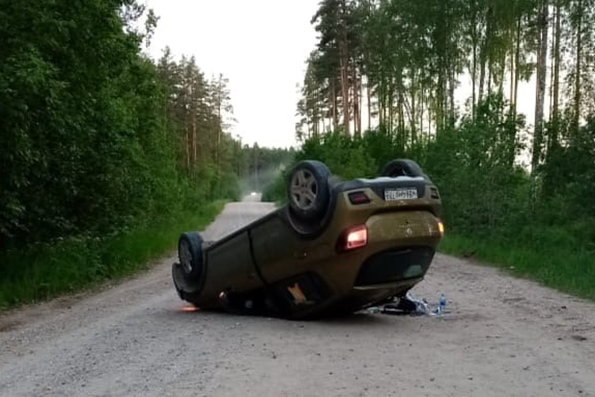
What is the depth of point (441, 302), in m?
9.023
